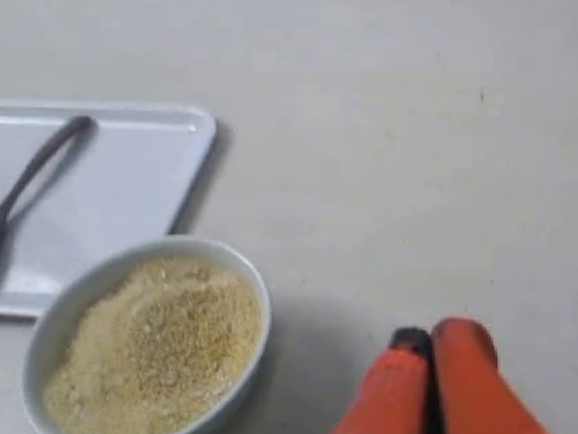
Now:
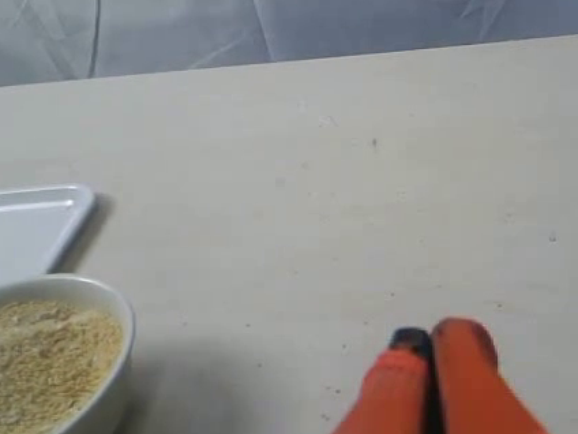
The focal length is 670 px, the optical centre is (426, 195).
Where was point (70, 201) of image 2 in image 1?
[192, 127]
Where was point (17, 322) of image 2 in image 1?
[165, 278]
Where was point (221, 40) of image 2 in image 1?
out of view
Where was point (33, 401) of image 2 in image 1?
[186, 364]
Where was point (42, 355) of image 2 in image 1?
[190, 316]
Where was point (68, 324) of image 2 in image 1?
[210, 286]
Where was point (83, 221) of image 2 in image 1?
[207, 154]
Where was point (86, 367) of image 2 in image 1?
[226, 332]
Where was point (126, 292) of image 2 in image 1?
[249, 237]
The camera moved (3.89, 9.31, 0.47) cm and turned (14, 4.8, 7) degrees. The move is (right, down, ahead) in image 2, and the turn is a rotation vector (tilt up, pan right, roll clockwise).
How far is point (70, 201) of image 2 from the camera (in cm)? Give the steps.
Match in image 1: (192, 127)
Lens distortion: small
Corrected for the turn = (192, 127) rotated by (-14, -4.8, -7) degrees = (127, 326)
Parallax in y = 326 - 201 = 125 px
Pixels from centre = 326 - 195 = 131 px
Depth = (focal length * move down - pixels from centre * move ahead) / parallax = (670 * 9.31 - 131 * 0.47) / 125 = (6237.7 - 61.57) / 125 = 6176.13 / 125 = 49.4 cm
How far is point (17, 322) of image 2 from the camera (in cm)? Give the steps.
Match in image 1: (165, 278)
Lens distortion: small
Corrected for the turn = (165, 278) rotated by (-14, -4.8, -7) degrees = (101, 499)
Parallax in y = 499 - 322 = 177 px
Pixels from centre = 499 - 195 = 304 px
Depth = (focal length * move down - pixels from centre * move ahead) / parallax = (670 * 9.31 - 304 * 0.47) / 177 = (6237.7 - 142.88) / 177 = 6094.82 / 177 = 34.4 cm
